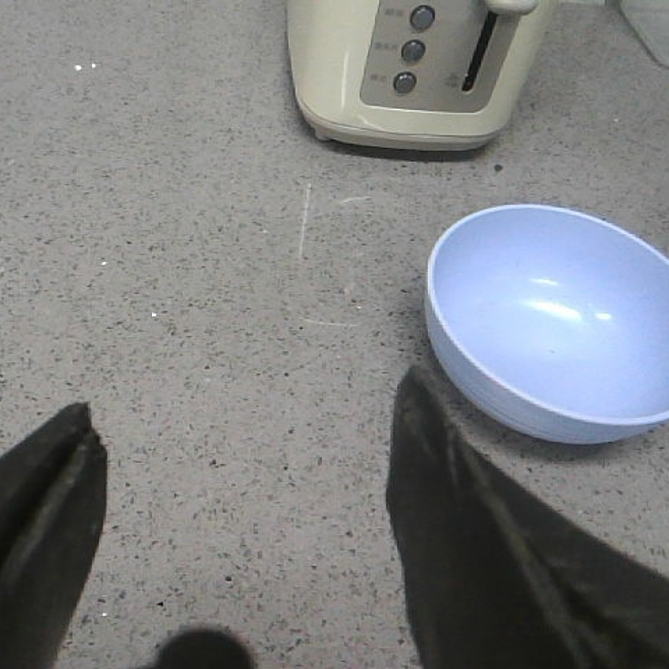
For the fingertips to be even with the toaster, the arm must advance 34.5 centimetres.
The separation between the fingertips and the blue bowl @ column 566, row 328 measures 30.4 centimetres.
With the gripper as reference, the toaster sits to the right.
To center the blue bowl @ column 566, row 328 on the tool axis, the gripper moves 16.7 centimetres right and 7.0 centimetres down.
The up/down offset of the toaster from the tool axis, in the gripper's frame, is 5.8 centimetres up.
